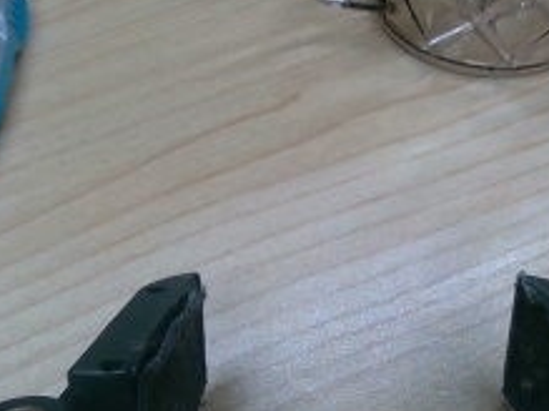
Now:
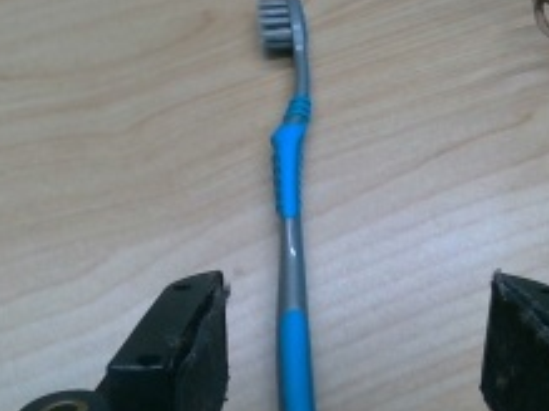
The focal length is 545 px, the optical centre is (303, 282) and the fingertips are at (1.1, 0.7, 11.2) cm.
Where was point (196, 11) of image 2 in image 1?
out of view
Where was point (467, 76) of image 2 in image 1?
[225, 57]
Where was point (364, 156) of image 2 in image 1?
[73, 161]
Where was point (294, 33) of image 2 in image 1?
out of view
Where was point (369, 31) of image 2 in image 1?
[114, 18]
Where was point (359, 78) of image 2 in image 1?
[87, 72]
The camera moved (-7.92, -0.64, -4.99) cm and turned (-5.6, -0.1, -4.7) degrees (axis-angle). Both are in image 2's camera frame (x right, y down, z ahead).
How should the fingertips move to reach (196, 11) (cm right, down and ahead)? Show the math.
Same point in image 1: out of view, so can't triangulate
Estimated depth ≈ 21.9 cm
Right of the camera = (x − centre x) × depth / focal length = (196 − 303) × 21.9 / 545 = -4.3 cm
Down from the camera = (y − centre y) × depth / focal length = (11 − 282) × 21.9 / 545 = -10.9 cm
From the fingertips = (right, down, depth) − fingertips = (-4.3, -10.9, 21.9) − (1.1, 0.7, 11.2) = (-5.4, -11.6, 10.7) cm
Between the fingers? no
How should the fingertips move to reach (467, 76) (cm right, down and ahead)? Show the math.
Same point in image 1: (225, 57)
Lens distortion: small
With the camera's turn undone = (225, 57) rotated by (5.6, 0.1, 4.7) degrees = (244, -14)
Parallax in x = 244 − 467 = -223 px
Pixels from centre = 244 − 303 = -59 px
Depth = (focal length × move right − pixels from centre × move ahead) / parallax = (545 × (-7.92) − (-59) × (-4.99)) / (-223) = (-4316.4 − 294.41) / (-223) = -4610.81 / (-223) = 20.7 cm
Right of the camera = (x − centre x) × depth / focal length = (467 − 303) × 20.7 / 545 = 6.2 cm
Down from the camera = (y − centre y) × depth / focal length = (76 − 282) × 20.7 / 545 = -7.8 cm
From the fingertips = (right, down, depth) − fingertips = (6.2, -7.8, 20.7) − (1.1, 0.7, 11.2) = (5.1, -8.5, 9.5) cm
Between the fingers? no
